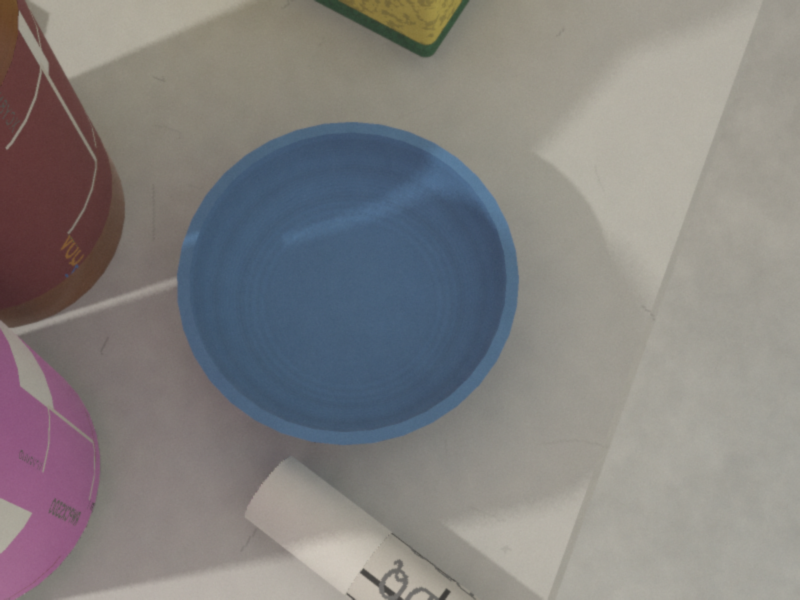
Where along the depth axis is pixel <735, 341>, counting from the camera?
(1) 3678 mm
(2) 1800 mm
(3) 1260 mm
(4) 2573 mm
3
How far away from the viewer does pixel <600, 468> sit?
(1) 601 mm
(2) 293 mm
2
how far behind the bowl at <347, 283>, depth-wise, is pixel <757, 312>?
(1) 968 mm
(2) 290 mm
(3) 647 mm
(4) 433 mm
1
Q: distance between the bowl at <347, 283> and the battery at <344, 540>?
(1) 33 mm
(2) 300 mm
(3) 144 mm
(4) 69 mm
4
